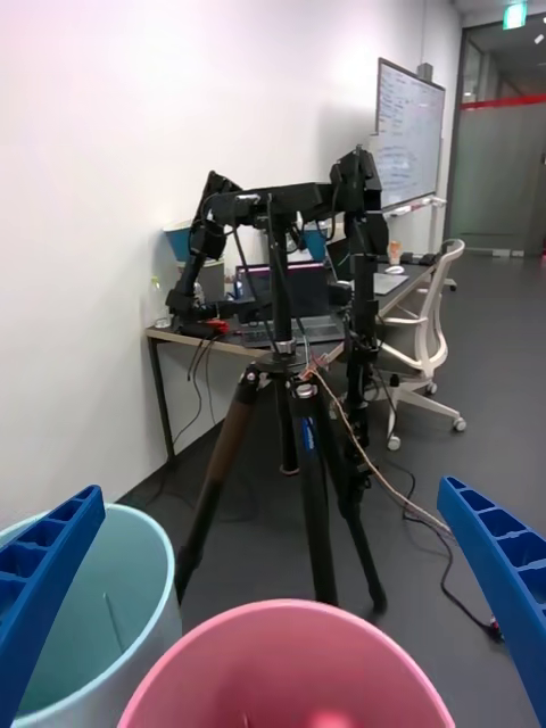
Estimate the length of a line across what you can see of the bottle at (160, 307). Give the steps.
True size ≈ 18.2 cm
Opposite edges: (160, 283), (160, 328)
Size in the image = 328 - 283 = 45 px
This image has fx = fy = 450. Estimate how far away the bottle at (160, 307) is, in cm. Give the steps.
Distance = focal length × true size / size in the image = 450 × 18.2 / 45 = 182.0 cm
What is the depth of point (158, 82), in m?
1.637
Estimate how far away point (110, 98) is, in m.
1.481
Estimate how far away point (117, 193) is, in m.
1.575
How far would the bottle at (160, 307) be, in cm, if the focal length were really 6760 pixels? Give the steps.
Distance = focal length × true size / size in the image = 6760 × 18.2 / 45 = 2734.0 cm
